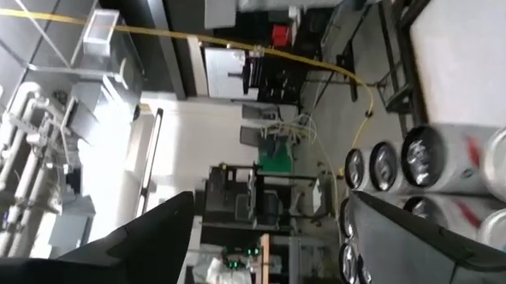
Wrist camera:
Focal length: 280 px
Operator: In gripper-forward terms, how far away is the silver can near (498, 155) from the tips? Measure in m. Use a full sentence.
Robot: Ignoring sideways offset, the silver can near (498, 155) is ahead of the fingertips along the tool axis by 0.077 metres.
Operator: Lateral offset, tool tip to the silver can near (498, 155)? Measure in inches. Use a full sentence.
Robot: I need to move sideways to line up with the silver can near (498, 155), and the move is 6.3 inches right.
